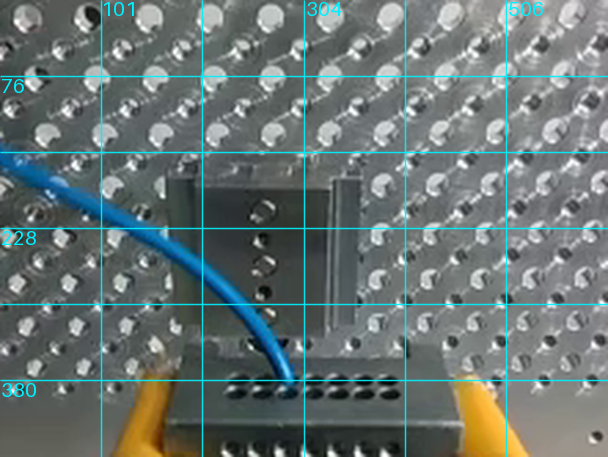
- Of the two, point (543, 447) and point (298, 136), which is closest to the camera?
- Point (298, 136).
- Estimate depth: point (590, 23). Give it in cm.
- 28 centimetres.
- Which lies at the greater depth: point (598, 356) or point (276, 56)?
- Point (598, 356).
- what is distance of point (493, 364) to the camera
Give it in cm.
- 34 centimetres.
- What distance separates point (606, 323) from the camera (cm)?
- 33 centimetres.
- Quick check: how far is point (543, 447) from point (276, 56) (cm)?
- 21 centimetres.
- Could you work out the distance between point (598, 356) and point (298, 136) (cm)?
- 16 centimetres.
